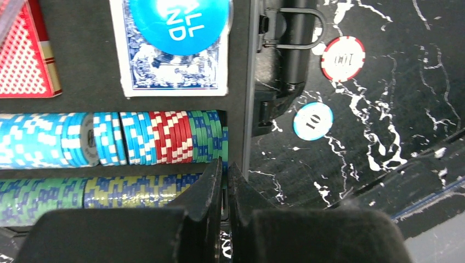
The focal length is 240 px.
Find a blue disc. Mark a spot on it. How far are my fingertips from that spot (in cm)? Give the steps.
Where the fingertips would meet: at (224, 162), depth ≈ 14.9 cm
Blue disc: at (178, 22), depth ≈ 12.0 cm
Ahead = object depth − fingertip depth = 12.0 − 14.9 = -2.9 cm
Right of the fingertips ≈ -2.3 cm
Down from the fingertips ≈ -7.5 cm
Total distance = √(ahead² + right² + down²) = √((-2.9)² + (-2.3)² + (-7.5)²) = 8.4 cm
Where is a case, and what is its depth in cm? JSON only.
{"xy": [242, 76], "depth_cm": 15.8}
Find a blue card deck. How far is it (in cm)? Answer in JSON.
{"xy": [164, 74], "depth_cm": 14.5}
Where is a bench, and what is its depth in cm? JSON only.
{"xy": [395, 104], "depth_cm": 23.8}
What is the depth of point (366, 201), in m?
0.29
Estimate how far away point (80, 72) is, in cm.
14.6
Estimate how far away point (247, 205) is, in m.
0.07
